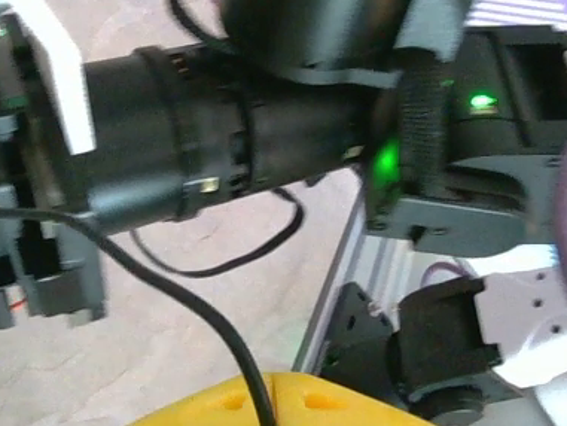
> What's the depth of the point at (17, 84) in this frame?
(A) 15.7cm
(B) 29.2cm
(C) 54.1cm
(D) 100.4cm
A
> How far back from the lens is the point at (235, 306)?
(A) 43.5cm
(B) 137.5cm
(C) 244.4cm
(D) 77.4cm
A
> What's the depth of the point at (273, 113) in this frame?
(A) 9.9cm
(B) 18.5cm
B
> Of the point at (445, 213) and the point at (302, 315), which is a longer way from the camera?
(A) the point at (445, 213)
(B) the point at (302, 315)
B
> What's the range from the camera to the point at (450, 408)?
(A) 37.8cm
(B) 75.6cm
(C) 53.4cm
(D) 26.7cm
A
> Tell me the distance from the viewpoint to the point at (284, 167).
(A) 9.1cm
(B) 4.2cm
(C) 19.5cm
C
